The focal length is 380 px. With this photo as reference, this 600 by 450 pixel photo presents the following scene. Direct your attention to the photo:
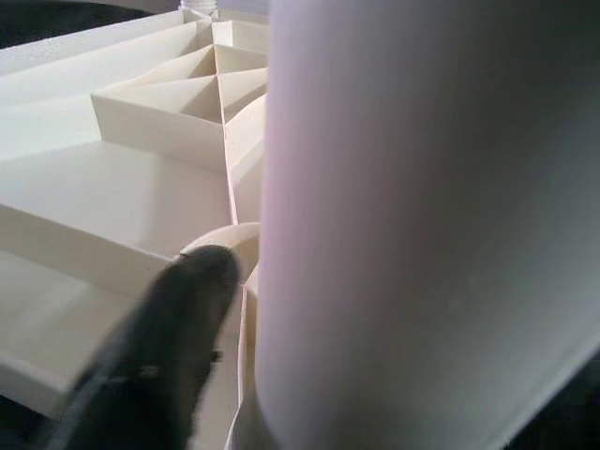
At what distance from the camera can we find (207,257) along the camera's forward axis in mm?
78

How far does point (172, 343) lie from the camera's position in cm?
6.0

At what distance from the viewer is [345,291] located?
51mm

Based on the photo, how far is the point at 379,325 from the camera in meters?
0.050

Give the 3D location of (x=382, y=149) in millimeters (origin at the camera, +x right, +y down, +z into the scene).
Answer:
(10, -9, 46)

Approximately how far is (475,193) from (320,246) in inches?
0.83

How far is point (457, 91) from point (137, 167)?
206 millimetres

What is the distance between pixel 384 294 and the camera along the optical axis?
0.048 m

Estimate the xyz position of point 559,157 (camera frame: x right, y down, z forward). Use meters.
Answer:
(0.027, -0.007, 0.038)

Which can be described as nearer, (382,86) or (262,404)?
(382,86)

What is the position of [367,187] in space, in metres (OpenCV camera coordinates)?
(0.008, -0.004, 0.046)

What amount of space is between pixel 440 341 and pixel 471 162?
0.024 metres

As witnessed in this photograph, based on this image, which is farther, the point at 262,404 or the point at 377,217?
the point at 262,404

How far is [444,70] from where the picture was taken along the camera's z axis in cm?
3.8

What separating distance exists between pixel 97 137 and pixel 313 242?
0.760ft

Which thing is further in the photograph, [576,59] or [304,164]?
[304,164]

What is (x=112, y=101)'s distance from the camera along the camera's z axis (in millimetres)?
220

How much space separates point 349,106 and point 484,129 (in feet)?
0.064

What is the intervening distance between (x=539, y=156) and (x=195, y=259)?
0.203ft

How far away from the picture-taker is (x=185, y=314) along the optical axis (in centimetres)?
6.4

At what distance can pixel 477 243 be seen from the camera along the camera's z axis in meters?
0.043
